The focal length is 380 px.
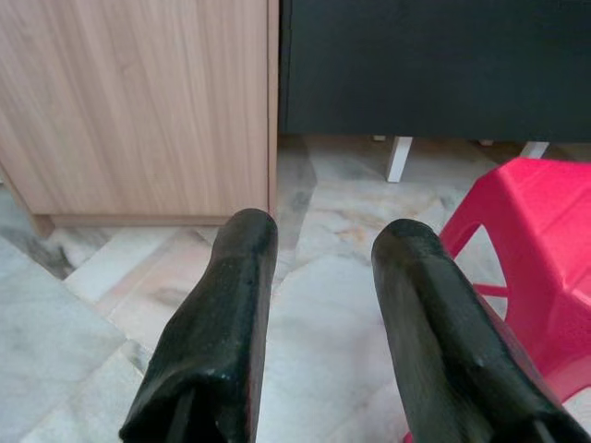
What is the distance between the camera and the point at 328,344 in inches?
29.89

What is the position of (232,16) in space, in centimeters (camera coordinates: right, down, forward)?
(-11.0, -31.9, 58.8)

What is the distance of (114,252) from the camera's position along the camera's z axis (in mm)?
896

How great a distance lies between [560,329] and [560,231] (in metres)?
0.109

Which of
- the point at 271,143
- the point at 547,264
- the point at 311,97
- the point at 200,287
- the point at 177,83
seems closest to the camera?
the point at 200,287

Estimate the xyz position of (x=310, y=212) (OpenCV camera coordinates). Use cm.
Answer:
(2.4, -1.6, 105.1)

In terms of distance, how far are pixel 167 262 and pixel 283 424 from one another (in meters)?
0.451

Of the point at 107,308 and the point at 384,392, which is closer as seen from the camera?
the point at 384,392

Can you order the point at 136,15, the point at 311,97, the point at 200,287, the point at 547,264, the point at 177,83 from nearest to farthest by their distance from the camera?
1. the point at 200,287
2. the point at 547,264
3. the point at 136,15
4. the point at 177,83
5. the point at 311,97

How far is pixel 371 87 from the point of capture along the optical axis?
858 millimetres

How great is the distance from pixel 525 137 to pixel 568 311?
78.0 centimetres

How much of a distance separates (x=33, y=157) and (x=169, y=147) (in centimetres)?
27.7

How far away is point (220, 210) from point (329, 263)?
28.9 centimetres

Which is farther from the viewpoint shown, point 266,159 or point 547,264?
point 266,159

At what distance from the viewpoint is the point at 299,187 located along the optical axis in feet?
3.710

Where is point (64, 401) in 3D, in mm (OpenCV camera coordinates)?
(-418, 323, 650)

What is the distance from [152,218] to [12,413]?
1.461 feet

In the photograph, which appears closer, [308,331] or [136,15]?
[136,15]

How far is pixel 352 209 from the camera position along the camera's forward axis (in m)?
1.069

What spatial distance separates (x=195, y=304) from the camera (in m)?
0.064

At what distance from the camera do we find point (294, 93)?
33.83 inches

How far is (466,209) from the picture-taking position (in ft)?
1.760

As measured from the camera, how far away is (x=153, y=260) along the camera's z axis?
0.887 meters
